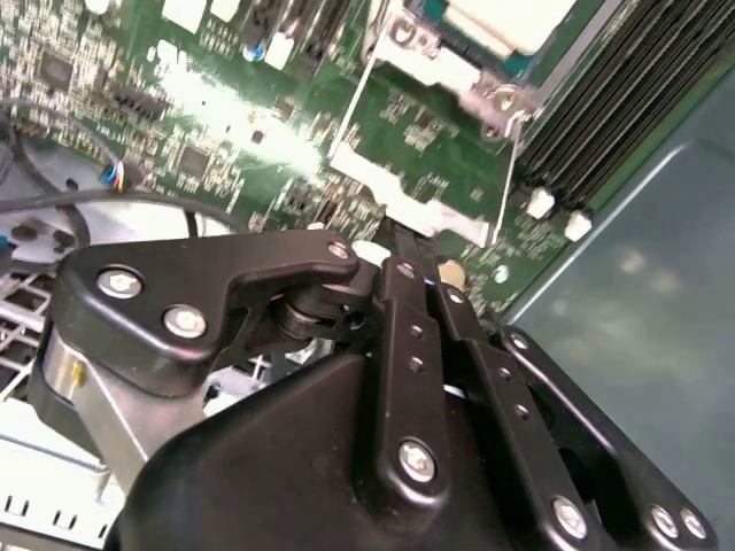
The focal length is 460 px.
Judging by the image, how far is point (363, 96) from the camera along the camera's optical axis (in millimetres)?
177

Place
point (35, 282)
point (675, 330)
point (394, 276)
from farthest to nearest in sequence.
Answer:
point (35, 282), point (675, 330), point (394, 276)

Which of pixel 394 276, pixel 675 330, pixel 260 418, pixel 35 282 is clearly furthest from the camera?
pixel 35 282

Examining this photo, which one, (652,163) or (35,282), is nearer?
(652,163)

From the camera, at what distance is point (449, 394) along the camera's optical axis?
94 mm

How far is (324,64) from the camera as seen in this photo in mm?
171

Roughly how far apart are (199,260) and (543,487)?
0.228 feet

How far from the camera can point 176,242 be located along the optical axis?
0.085 metres

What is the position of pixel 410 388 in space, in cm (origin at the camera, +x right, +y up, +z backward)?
(0.7, -1.9, -7.6)

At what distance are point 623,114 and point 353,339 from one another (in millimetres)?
144

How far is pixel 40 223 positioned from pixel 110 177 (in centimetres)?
8.1

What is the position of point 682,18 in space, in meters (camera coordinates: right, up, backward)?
(0.112, 0.090, -0.160)

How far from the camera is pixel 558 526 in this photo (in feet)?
0.206

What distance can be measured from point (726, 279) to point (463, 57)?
0.114 metres

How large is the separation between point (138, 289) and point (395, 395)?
0.143 feet

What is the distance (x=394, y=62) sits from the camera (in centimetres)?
16.5

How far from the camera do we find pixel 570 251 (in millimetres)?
208

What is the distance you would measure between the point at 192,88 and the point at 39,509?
18.1 centimetres

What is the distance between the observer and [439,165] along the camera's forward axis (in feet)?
0.628

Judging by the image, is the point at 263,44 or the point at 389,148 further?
the point at 389,148

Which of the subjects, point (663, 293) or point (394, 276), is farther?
point (663, 293)

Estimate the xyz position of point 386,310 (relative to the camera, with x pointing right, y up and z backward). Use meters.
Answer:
(0.004, -0.008, -0.098)

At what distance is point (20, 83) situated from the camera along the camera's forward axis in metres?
0.175
